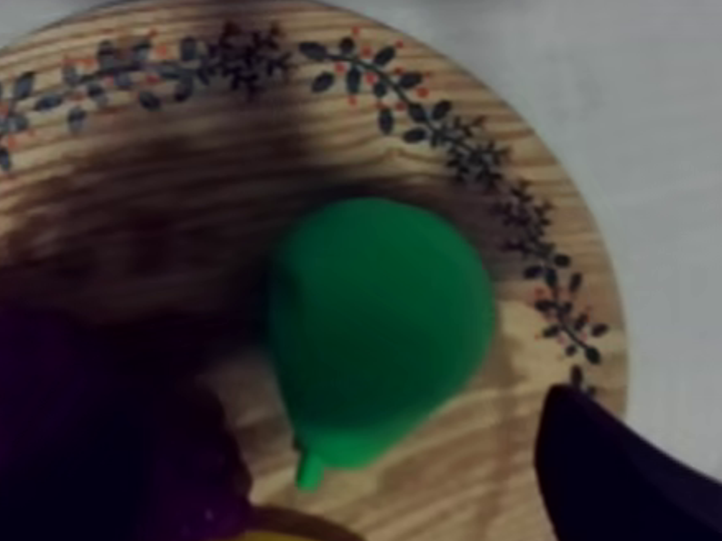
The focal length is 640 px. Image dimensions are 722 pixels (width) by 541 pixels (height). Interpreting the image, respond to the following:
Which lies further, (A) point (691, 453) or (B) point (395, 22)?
(A) point (691, 453)

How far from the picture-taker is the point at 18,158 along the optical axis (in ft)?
0.55

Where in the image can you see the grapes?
(45,433)

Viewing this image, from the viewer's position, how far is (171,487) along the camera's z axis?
0.17m

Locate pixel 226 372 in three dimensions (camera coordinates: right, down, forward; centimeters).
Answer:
(-4.4, 3.3, 20.2)

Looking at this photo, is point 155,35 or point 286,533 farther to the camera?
point 286,533

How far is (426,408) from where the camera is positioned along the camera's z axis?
0.559 feet

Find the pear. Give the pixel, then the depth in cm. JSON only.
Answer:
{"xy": [374, 324], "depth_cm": 15.7}

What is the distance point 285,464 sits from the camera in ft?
0.70

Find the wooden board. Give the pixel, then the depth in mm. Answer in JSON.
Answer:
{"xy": [456, 101], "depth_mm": 193}

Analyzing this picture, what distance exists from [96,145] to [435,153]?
103 millimetres

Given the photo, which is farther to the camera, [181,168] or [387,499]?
[387,499]

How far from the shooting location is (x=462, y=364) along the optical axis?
16.8 cm

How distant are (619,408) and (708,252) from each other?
0.256 ft

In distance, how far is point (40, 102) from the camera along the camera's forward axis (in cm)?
16.4

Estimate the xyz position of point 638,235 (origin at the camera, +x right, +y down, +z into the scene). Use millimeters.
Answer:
(108, -13, 231)

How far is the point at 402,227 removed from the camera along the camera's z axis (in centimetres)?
16.3

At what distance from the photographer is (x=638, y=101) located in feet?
0.72

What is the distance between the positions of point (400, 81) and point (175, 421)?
120 mm
